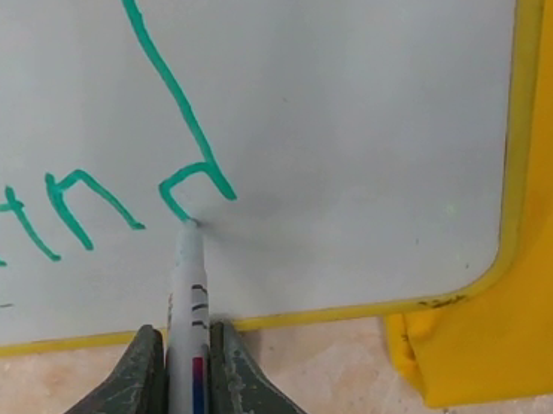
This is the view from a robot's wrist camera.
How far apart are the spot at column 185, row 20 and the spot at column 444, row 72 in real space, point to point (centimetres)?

Estimated: 6.6 cm.

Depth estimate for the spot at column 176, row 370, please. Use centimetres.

I'd say 11.2 cm.

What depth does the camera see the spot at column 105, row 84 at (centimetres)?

I'd say 17.1 cm.

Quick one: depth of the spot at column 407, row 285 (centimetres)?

Somewhere near 22.0 cm.

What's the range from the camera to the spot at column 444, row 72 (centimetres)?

The depth is 17.0 cm.

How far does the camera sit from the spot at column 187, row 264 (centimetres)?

17.6 cm or so.

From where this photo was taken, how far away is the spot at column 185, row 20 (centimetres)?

Close to 16.0 cm.

